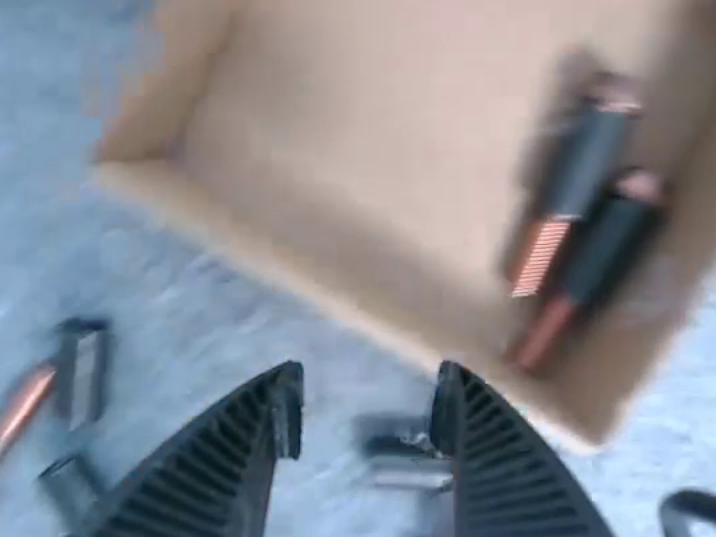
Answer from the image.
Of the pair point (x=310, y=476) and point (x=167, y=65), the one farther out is point (x=310, y=476).
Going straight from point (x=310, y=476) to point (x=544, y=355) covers 9.5 centimetres.
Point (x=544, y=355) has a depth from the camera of 20.7 centimetres.
